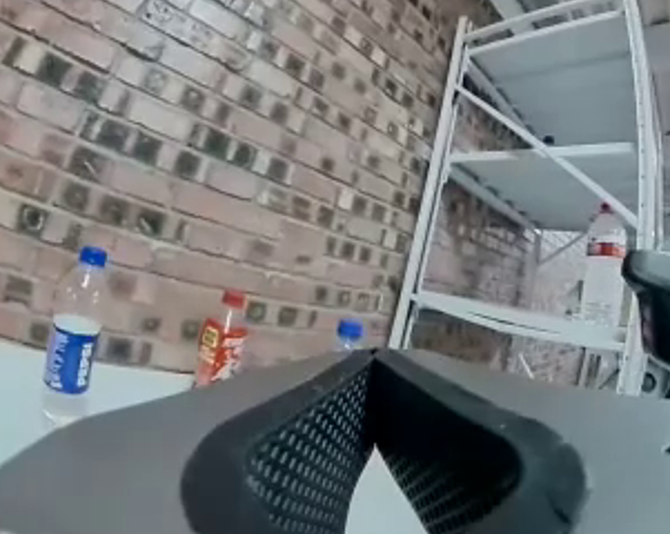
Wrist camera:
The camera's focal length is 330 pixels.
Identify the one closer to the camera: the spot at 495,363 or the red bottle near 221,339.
The red bottle near 221,339

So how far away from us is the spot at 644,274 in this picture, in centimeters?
Approximately 22.1 cm

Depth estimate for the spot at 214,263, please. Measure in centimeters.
Approximately 69.3 cm

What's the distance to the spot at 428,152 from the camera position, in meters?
Approximately 1.016 m

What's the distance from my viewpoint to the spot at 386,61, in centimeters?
Approximately 84.7 cm

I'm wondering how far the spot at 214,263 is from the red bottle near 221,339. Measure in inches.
Approximately 9.5 in

